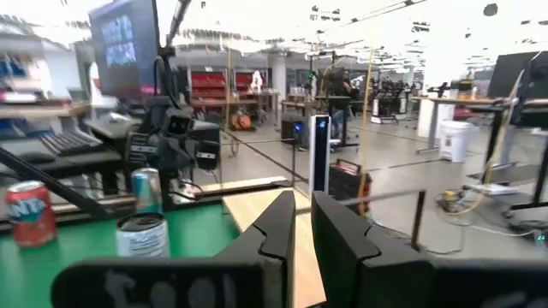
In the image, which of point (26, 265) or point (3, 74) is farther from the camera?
point (3, 74)

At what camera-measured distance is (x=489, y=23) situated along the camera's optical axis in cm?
410.7

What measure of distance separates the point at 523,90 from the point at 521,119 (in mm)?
269

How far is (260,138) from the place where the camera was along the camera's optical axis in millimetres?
5228

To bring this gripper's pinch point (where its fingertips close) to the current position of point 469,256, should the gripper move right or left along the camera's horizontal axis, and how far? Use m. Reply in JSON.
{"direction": "right", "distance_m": 1.376}

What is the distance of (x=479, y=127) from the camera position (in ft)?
14.642

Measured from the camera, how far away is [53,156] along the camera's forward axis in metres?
0.949

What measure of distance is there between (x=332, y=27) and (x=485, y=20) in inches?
92.05

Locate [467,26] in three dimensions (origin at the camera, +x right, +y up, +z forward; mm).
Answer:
(2981, 2039, 4287)

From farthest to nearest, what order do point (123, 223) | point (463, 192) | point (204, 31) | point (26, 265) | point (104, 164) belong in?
point (204, 31)
point (463, 192)
point (104, 164)
point (26, 265)
point (123, 223)

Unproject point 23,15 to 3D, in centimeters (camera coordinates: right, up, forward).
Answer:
(-299.5, 166.2, 325.1)

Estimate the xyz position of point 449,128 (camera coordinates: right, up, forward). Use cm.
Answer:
(269.8, 43.5, 432.3)

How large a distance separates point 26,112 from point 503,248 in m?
3.598

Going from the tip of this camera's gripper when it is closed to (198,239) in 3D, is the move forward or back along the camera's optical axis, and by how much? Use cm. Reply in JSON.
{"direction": "forward", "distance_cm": 48.5}

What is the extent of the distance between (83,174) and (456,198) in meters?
3.222

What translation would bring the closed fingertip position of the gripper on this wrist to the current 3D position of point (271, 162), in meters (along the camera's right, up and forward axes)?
(-0.099, -0.064, 3.926)

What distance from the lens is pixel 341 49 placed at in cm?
514.7

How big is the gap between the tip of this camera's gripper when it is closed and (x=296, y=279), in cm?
33.3

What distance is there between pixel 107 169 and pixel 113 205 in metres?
0.401

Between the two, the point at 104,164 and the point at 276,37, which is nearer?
the point at 104,164

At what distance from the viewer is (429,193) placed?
10.043 feet

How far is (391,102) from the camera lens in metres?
5.388

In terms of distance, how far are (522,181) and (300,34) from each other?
3.968 metres

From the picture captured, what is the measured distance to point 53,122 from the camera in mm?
1952

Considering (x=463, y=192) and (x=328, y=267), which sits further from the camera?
(x=463, y=192)

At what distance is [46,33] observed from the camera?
3.335 meters

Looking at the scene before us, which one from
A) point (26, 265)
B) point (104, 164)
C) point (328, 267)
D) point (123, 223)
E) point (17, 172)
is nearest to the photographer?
point (328, 267)
